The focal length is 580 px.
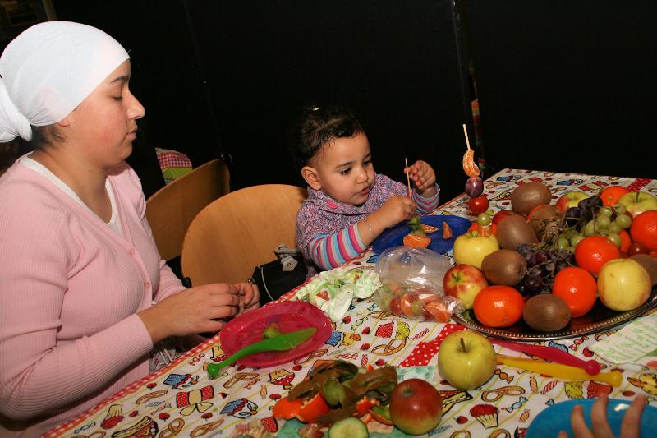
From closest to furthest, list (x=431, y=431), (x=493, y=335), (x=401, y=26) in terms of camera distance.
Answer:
1. (x=431, y=431)
2. (x=493, y=335)
3. (x=401, y=26)

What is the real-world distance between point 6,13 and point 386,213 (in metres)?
5.01

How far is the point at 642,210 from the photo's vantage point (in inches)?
56.2

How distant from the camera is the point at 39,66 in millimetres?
1462

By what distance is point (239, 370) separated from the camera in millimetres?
1313

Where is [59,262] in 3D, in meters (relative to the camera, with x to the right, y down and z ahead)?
(-0.64, 0.10, 1.39)

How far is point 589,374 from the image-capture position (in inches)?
40.5

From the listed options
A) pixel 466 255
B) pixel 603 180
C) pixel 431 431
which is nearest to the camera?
pixel 431 431

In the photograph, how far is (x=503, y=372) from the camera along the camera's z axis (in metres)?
1.11

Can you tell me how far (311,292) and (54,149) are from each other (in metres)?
0.78

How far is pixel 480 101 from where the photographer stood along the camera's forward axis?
3.18m

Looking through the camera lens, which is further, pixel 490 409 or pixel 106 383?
pixel 106 383

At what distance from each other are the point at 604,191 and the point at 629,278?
1.66ft

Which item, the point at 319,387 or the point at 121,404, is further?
the point at 121,404

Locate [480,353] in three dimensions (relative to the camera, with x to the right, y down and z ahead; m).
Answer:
(0.28, 0.25, 1.06)

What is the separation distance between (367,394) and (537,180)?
124 centimetres

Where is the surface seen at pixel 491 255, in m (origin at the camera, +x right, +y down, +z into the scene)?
(0.37, 0.08, 1.31)

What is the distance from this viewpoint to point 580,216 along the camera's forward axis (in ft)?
4.59

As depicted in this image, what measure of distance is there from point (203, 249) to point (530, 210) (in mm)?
1147

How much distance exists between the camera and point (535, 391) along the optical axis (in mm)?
1047

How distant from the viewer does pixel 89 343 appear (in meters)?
1.38

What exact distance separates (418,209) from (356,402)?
1.32 meters

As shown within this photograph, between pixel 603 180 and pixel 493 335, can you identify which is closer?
pixel 493 335
